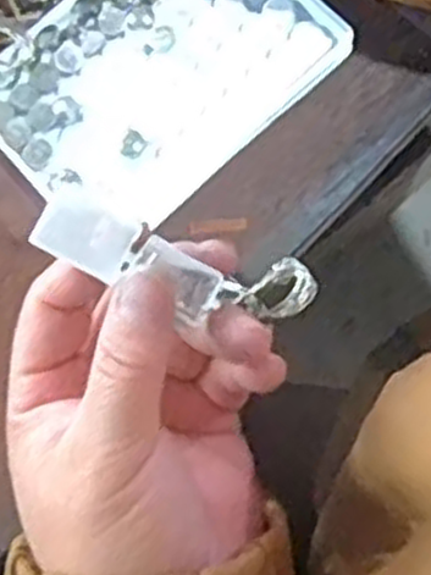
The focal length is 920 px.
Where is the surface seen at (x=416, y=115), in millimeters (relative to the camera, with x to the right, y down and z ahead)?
(79, -68, 357)

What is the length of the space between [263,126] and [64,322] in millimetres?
119

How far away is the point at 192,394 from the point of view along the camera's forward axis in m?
0.301

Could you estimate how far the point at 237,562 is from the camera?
0.861 feet

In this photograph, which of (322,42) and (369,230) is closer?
(322,42)

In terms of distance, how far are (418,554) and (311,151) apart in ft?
0.512

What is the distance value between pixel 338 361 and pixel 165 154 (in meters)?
0.697

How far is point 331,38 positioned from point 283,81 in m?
0.025

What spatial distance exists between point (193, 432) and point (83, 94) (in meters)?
0.141

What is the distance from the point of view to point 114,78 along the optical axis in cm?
35.7

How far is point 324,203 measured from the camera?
1.159 ft

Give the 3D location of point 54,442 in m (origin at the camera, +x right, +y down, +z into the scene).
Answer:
(-0.046, 0.043, 0.269)

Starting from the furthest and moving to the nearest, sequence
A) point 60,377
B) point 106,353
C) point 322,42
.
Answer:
point 322,42
point 60,377
point 106,353

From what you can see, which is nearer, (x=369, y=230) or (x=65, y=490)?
(x=65, y=490)

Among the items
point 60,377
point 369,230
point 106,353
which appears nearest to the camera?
point 106,353

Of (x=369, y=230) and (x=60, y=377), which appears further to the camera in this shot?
(x=369, y=230)

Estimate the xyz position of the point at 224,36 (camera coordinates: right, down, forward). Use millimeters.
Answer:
(3, -100, 357)

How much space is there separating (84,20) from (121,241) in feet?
0.444

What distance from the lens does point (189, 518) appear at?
0.267 m

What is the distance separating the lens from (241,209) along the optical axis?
0.359 meters

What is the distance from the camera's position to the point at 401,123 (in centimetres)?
35.7

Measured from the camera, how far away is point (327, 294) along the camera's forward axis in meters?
1.035

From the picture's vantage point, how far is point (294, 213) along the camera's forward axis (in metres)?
0.350
